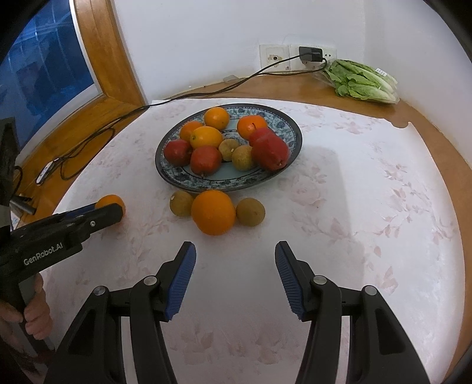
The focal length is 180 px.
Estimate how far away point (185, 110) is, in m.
0.32
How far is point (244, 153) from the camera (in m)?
0.17
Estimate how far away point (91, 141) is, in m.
0.35
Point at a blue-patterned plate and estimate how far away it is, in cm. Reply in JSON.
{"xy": [227, 179], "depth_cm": 18.0}
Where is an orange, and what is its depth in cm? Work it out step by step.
Position in the image: (214, 211)
Endpoints: (201, 193), (226, 231)
Apparent span = √((226 - 201)² + (231 - 193)²) = 45 px
Real span ≈ 3.5 cm
Distance = focal length × real span / apparent span = 180 × 3.5 / 45 = 14.0 cm
